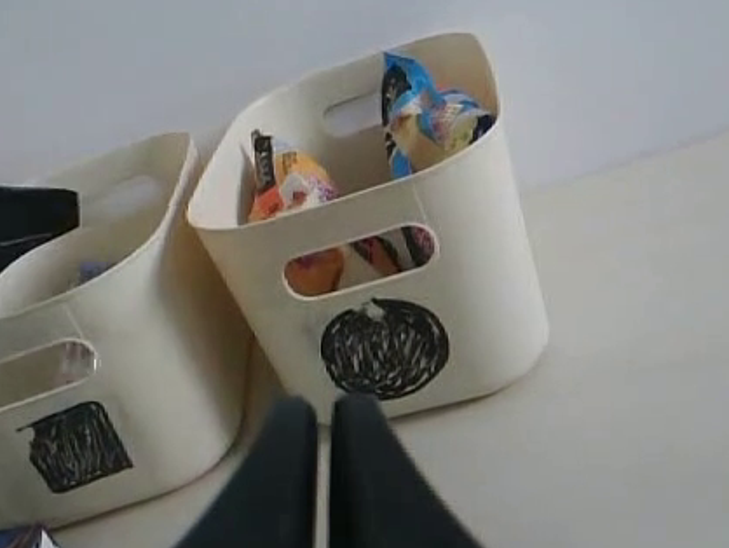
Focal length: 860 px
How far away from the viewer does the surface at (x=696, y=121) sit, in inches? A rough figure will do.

Somewhere near 25 inches.

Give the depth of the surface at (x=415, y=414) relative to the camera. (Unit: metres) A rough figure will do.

Looks like 0.48 metres.

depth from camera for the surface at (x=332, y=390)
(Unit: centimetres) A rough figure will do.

Close to 47 centimetres.

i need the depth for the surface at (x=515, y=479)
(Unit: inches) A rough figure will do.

The camera is 16 inches from the surface at (x=515, y=479).

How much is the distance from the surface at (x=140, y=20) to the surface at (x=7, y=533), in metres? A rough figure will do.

I get 0.35 metres.

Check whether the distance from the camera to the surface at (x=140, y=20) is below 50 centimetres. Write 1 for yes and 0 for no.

0

